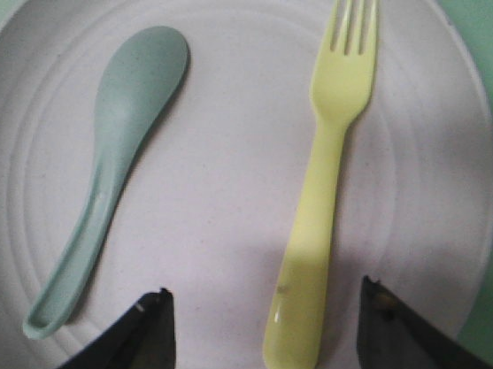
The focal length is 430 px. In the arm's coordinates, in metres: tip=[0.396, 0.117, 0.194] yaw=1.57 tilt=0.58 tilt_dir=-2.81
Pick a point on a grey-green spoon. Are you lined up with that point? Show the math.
Grey-green spoon: pixel (141, 79)
Going straight down, the gripper lands at: (296, 308)
Offset right in the image ≈ -0.062 m
Offset up in the image ≈ 0.099 m
Image right, in the arm's axes = (cos(yaw), sin(yaw)) = (cos(1.57), sin(1.57)) = (0.001, 1.000)
Image up, in the arm's axes = (-sin(yaw), cos(yaw)) = (-1.000, 0.001)
Move = offset right × image right + offset up × image up = -0.062 × (0.001, 1.000) + 0.099 × (-1.000, 0.001) = (-0.099, -0.062) m
Goal = tip + move = (0.396, 0.117) + (-0.099, -0.062) = (0.297, 0.055) m
Distance to move = √((-0.099)² + (-0.062)²) = 0.117 m
Lined up (within 0.02 m)? 0.117 ≥ 0.02, so no
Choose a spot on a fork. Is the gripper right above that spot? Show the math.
Fork: pixel (343, 71)
Going straight down, the gripper lands at: (296, 308)
Offset right in the image ≈ 0.024 m
Offset up in the image ≈ 0.098 m
Image right, in the arm's axes = (cos(yaw), sin(yaw)) = (cos(1.57), sin(1.57)) = (0.001, 1.000)
Image up, in the arm's axes = (-sin(yaw), cos(yaw)) = (-1.000, 0.001)
Move = offset right × image right + offset up × image up = 0.024 × (0.001, 1.000) + 0.098 × (-1.000, 0.001) = (-0.098, 0.024) m
Goal = tip + move = (0.396, 0.117) + (-0.098, 0.024) = (0.298, 0.141) m
Distance to move = √((-0.098)² + 0.024²) = 0.101 m
Lined up (within 0.02 m)? 0.101 ≥ 0.02, so no
